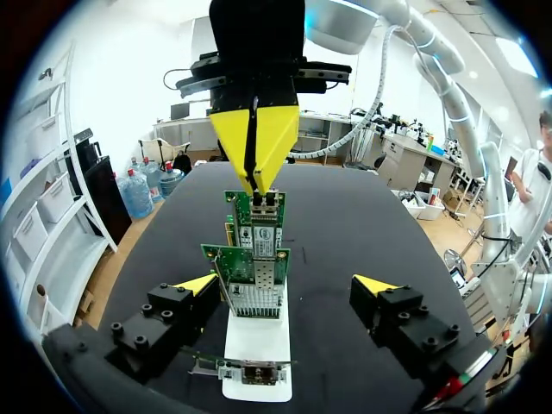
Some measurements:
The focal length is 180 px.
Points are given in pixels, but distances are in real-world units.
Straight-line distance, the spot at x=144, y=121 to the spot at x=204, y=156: 124 centimeters.
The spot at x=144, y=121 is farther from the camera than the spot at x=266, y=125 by 163 centimeters.
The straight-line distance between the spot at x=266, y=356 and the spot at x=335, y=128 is 284 centimeters.
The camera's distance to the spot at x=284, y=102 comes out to 9 centimeters.
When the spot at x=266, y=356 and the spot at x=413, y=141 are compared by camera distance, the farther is the spot at x=413, y=141.
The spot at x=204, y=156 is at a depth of 276 centimeters.
